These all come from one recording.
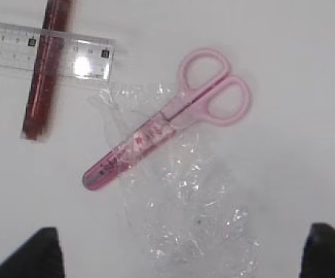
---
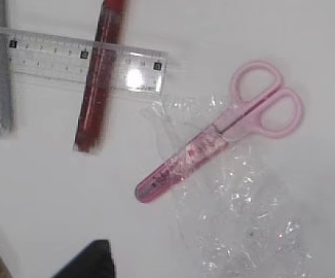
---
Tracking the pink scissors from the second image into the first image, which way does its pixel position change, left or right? left
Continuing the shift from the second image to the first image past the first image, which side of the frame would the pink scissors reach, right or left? left
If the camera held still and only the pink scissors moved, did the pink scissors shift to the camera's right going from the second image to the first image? no
